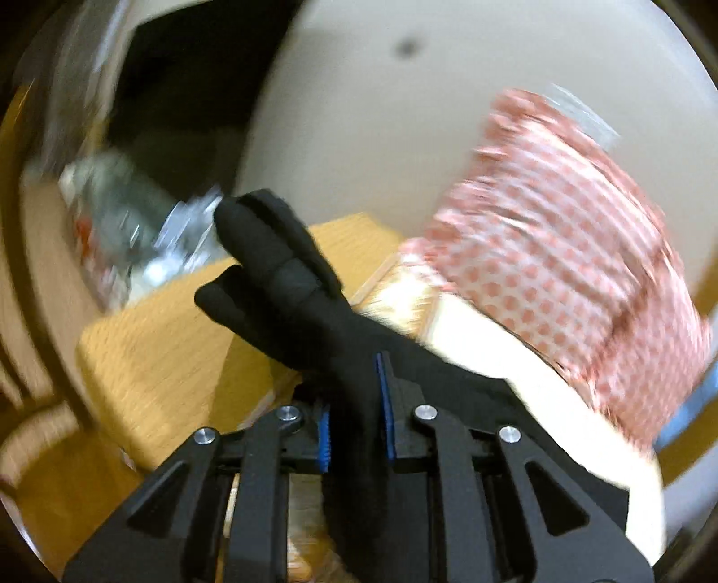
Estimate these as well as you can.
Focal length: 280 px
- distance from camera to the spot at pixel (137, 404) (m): 0.135
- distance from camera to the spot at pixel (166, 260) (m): 0.549
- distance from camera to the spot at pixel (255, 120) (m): 0.494
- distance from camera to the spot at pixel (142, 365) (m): 0.158
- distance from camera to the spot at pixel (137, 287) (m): 0.489
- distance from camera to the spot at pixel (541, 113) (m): 0.381
